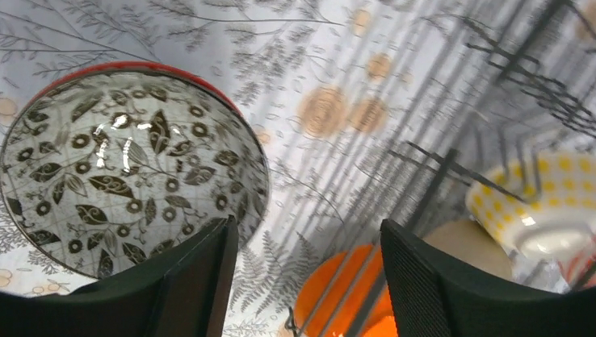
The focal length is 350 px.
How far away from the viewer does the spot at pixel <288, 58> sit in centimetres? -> 23.7 centimetres
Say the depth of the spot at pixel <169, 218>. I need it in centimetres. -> 19.7 centimetres
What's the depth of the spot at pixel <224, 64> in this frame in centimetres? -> 22.4 centimetres
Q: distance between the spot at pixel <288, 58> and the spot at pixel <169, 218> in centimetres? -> 12.8 centimetres
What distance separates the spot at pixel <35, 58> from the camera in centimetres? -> 18.9 centimetres
